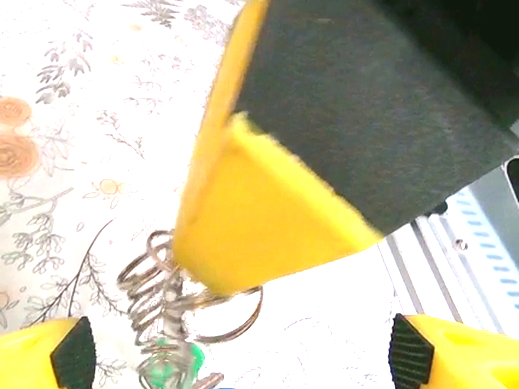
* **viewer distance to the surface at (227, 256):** 9.5 cm
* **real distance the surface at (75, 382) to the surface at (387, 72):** 7.9 cm
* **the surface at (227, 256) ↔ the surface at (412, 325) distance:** 3.6 cm
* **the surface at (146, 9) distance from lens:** 44.6 cm
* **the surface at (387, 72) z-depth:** 8.3 cm
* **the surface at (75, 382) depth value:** 8.5 cm
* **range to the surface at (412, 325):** 8.6 cm
